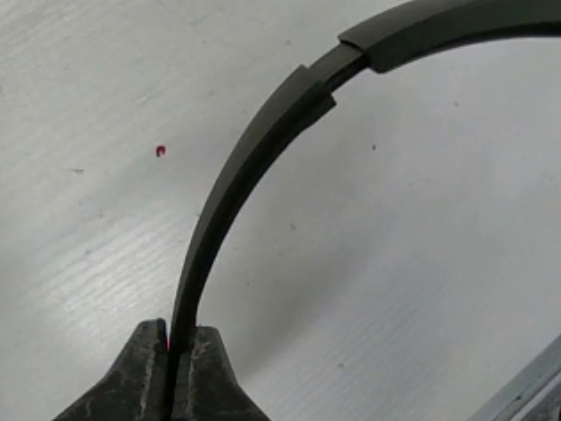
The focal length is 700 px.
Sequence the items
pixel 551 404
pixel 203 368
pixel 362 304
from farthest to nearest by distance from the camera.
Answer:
pixel 551 404, pixel 362 304, pixel 203 368

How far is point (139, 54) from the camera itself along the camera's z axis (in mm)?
251

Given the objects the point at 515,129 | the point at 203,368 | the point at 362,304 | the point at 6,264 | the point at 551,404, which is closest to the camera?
the point at 203,368

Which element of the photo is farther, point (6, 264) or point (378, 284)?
point (378, 284)

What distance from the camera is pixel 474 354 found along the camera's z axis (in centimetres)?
33.7

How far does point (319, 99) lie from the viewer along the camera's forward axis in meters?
0.116

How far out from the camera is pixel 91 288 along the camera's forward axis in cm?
24.8

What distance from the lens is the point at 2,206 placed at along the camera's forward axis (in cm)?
23.1

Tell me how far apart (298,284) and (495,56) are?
5.45 inches

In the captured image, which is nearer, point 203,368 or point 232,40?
point 203,368

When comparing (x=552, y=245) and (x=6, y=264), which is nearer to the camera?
(x=6, y=264)

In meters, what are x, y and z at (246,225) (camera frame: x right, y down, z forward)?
(-0.014, 0.006, 0.276)

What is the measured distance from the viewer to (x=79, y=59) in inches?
9.48

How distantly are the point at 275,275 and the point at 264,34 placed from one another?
0.094 meters

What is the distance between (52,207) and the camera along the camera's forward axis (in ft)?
0.785

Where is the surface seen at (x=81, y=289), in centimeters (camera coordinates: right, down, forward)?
(-7.2, 2.9, 24.6)

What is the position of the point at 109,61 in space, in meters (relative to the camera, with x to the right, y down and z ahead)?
(-0.061, -0.052, 0.246)

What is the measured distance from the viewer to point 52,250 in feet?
0.788

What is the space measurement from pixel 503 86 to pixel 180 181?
16.1 centimetres

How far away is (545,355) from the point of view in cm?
36.0

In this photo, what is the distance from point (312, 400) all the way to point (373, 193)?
9.1 centimetres

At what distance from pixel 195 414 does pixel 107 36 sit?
7.24 inches

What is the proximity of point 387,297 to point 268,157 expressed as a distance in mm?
204
